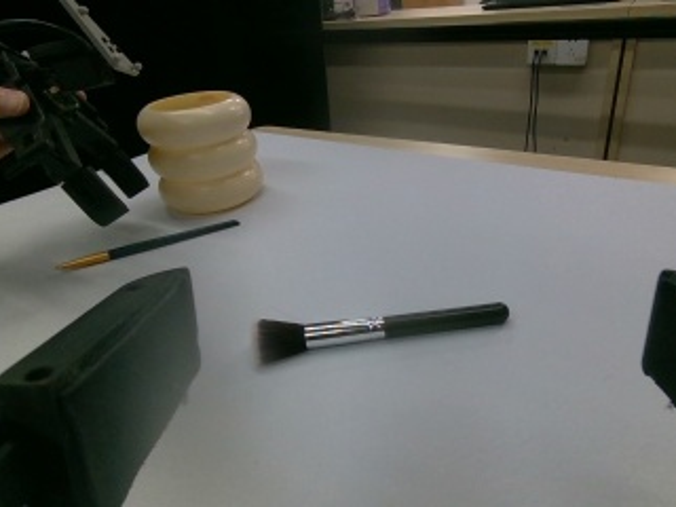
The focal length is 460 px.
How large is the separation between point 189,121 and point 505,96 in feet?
4.327

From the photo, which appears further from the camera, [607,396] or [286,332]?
[286,332]

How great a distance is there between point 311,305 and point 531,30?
3.347ft

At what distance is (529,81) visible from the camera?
140.3 centimetres

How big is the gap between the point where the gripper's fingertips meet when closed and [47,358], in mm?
75

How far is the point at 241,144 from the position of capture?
1.455 ft

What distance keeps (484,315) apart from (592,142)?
1.403 metres

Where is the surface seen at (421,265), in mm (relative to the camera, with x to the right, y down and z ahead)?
(61, 8, 332)

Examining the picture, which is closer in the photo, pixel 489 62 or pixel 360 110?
pixel 489 62

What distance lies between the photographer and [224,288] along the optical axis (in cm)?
33.8

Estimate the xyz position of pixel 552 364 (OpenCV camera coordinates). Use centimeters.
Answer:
(11.3, 5.9, 23.3)

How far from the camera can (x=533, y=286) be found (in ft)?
0.960

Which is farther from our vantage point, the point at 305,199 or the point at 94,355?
the point at 305,199

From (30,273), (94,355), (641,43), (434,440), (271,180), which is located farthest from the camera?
(641,43)

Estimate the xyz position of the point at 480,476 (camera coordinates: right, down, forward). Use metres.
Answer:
(0.060, 0.093, 0.186)

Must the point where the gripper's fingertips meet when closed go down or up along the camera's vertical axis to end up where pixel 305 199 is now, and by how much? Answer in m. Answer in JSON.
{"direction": "up", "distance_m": 0.060}

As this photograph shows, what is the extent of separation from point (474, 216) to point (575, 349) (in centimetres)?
17.0

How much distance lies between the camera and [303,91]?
1468 millimetres

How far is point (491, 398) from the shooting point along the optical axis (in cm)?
22.0

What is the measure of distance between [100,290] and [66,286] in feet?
0.106

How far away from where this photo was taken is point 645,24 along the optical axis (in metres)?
0.895

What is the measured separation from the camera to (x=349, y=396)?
0.235 meters

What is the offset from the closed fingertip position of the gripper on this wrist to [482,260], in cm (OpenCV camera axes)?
(8.6, -0.1, 21.4)

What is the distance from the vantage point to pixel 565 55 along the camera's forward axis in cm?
130.7

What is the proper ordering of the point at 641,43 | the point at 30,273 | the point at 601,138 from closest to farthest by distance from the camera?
the point at 30,273 → the point at 641,43 → the point at 601,138

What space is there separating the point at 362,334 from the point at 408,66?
5.000 feet

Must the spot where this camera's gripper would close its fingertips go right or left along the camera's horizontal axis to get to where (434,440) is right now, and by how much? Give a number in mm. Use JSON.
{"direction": "right", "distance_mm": 25}
